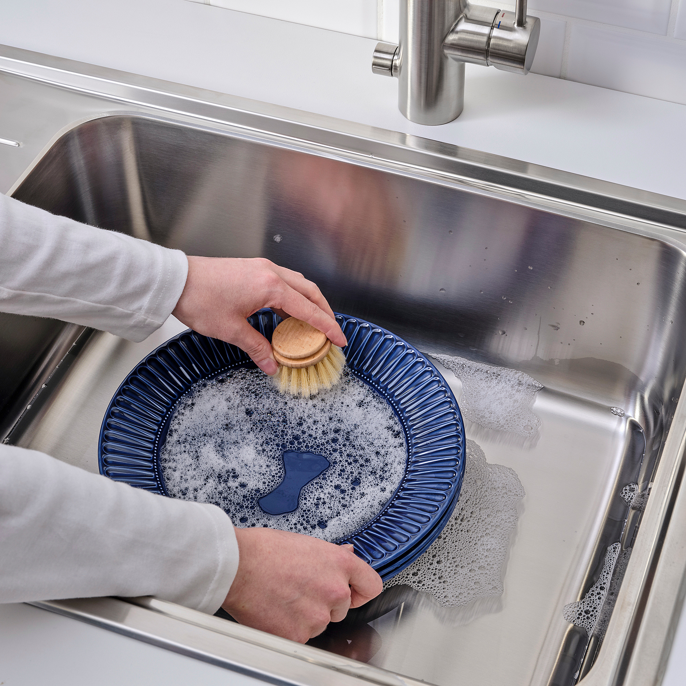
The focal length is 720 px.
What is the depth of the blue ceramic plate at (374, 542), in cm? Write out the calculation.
Edges: (132, 369), (459, 492)
Real size: about 34.9 cm
Apparent size = sqrt((459 - 132)^2 + (492 - 369)^2) = 349 px
Distance from the camera = focal length * real size / apparent size = 720 * 34.9 / 349 = 72.0 cm
